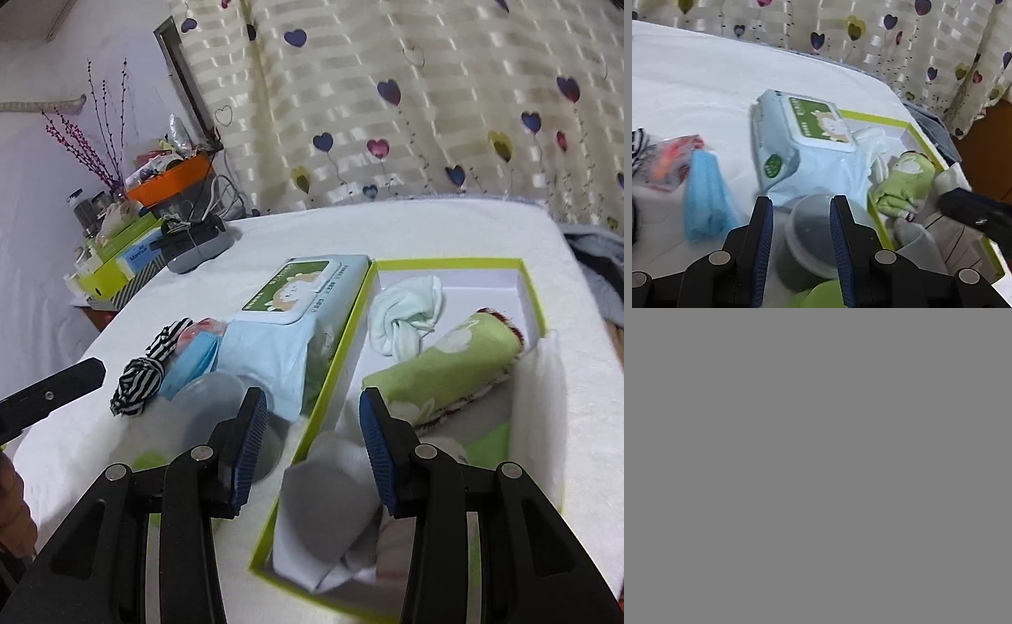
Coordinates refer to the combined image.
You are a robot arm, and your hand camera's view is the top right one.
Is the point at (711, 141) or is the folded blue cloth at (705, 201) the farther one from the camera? The point at (711, 141).
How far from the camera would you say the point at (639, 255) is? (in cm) About 17.0cm.
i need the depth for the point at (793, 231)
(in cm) About 18.2cm.
